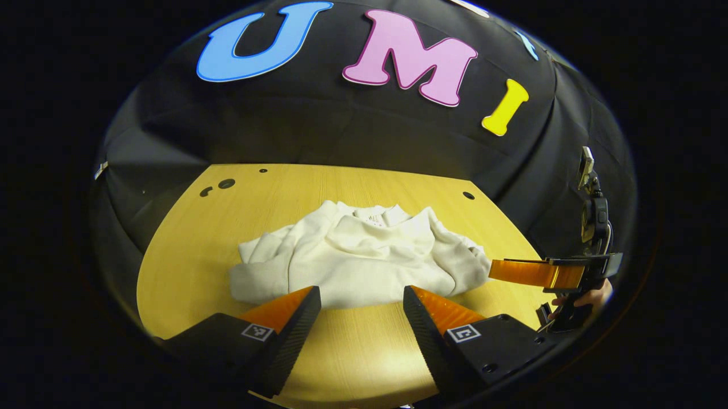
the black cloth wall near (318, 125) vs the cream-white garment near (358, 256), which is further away the black cloth wall
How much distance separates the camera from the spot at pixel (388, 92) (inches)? 15.1 in
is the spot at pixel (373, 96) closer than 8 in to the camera nope
